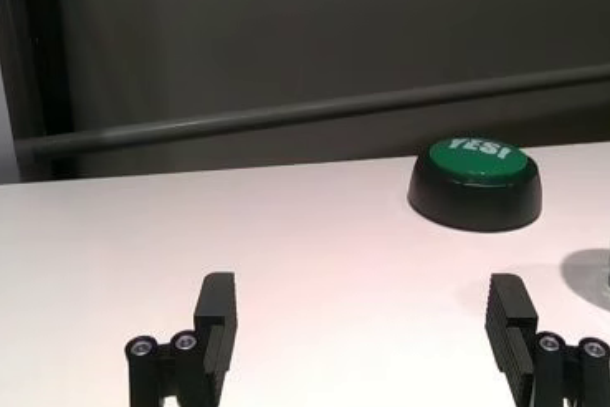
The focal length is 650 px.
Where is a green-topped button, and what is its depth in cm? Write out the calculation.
Pixel: (471, 182)
Opposite edges: (410, 184), (539, 184)
Size in the image = 539 − 410 = 129 px
Real size ≈ 8.0 cm
Distance = focal length × real size / size in the image = 650 × 8.0 / 129 = 40.3 cm
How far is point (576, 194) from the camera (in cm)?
44.2
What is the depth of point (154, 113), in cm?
86.6
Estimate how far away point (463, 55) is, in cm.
99.3
